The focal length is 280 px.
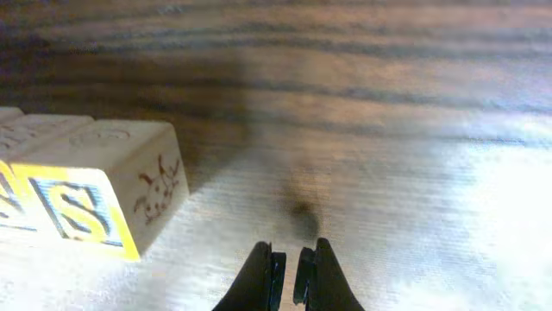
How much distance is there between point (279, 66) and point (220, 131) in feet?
0.092

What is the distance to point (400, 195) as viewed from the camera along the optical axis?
8.5 cm

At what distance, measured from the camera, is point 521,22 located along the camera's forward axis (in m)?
0.059

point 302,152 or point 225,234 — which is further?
point 225,234

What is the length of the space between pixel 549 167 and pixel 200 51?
96 mm

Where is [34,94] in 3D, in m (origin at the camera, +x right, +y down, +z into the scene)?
(-0.084, -0.021, 0.097)

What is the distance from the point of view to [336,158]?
0.083 m

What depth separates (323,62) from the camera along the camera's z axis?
0.234 feet

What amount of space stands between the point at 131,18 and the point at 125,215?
53 millimetres

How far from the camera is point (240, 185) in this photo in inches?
3.80

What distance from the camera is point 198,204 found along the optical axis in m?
0.105

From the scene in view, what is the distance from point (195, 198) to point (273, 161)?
0.117 feet

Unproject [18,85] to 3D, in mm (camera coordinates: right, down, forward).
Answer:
(-89, -24, 97)

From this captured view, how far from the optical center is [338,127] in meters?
0.079

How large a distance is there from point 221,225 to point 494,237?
0.091 m

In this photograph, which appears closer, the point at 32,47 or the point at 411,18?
the point at 411,18

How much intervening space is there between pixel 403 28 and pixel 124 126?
0.082 metres

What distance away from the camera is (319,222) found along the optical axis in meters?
0.097

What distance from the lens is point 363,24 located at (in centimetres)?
6.5

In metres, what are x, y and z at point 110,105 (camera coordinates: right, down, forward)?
(-0.054, -0.016, 0.092)
